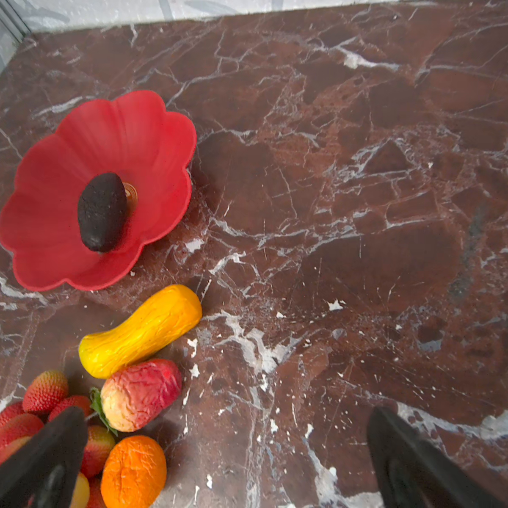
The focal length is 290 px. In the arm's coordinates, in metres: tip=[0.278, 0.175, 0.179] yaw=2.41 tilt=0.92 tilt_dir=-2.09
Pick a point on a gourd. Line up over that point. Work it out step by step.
Gourd: pixel (140, 329)
Spot straight below the gripper: (276, 403)
Offset right in the image ≈ -0.111 m
Offset up in the image ≈ 0.058 m
Image right, in the arm's axes = (cos(yaw), sin(yaw)) = (cos(2.41), sin(2.41)) = (-0.744, 0.668)
Image up, in the arm's axes = (-sin(yaw), cos(yaw)) = (-0.668, -0.744)
Move = offset right × image right + offset up × image up = -0.111 × (-0.744, 0.668) + 0.058 × (-0.668, -0.744) = (0.044, -0.117) m
Target = tip + move = (0.278, 0.175) + (0.044, -0.117) = (0.322, 0.058) m
Distance to move = √(0.044² + (-0.117)²) = 0.125 m
Lined up before moving (within 0.02 m)? 0.125 ≥ 0.02, so no
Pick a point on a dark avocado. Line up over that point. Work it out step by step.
Dark avocado: pixel (102, 211)
Spot straight below the gripper: (276, 403)
Offset right in the image ≈ -0.169 m
Offset up in the image ≈ 0.181 m
Image right, in the arm's axes = (cos(yaw), sin(yaw)) = (cos(2.41), sin(2.41)) = (-0.744, 0.668)
Image up, in the arm's axes = (-sin(yaw), cos(yaw)) = (-0.668, -0.744)
Move = offset right × image right + offset up × image up = -0.169 × (-0.744, 0.668) + 0.181 × (-0.668, -0.744) = (0.005, -0.248) m
Target = tip + move = (0.278, 0.175) + (0.005, -0.248) = (0.283, -0.073) m
Distance to move = √(0.005² + (-0.248)²) = 0.248 m
Lined up before moving (within 0.02 m)? 0.248 ≥ 0.02, so no
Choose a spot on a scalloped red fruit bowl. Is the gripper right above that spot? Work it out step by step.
Scalloped red fruit bowl: pixel (136, 131)
Spot straight below the gripper: (276, 403)
Offset right in the image ≈ -0.154 m
Offset up in the image ≈ 0.304 m
Image right, in the arm's axes = (cos(yaw), sin(yaw)) = (cos(2.41), sin(2.41)) = (-0.744, 0.668)
Image up, in the arm's axes = (-sin(yaw), cos(yaw)) = (-0.668, -0.744)
Move = offset right × image right + offset up × image up = -0.154 × (-0.744, 0.668) + 0.304 × (-0.668, -0.744) = (-0.088, -0.329) m
Target = tip + move = (0.278, 0.175) + (-0.088, -0.329) = (0.190, -0.154) m
Distance to move = √((-0.088)² + (-0.329)²) = 0.341 m
Lined up (within 0.02 m)? 0.341 ≥ 0.02, so no
